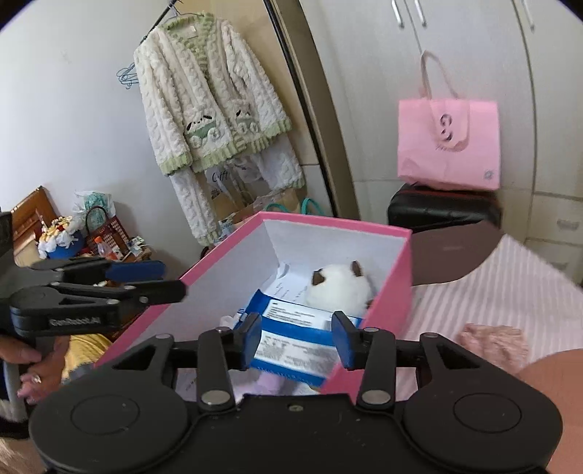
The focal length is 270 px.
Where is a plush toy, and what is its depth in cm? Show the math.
Pixel: (343, 288)
Opposite edges: (312, 279), (372, 292)
Apparent size = sqrt((372 - 312)**2 + (292 - 279)**2) = 61 px
Actual size ~ 6.4 cm
Depth = focal length * actual size / apparent size = 270 * 6.4 / 61 = 28.3 cm
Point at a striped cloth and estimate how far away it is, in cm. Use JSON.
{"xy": [515, 288], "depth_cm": 27.1}
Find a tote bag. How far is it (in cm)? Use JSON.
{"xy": [448, 139], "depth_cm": 62.5}
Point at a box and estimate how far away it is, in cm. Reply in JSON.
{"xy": [223, 282], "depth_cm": 33.2}
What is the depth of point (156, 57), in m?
0.672
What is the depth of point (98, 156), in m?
1.084
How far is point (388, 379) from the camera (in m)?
0.064
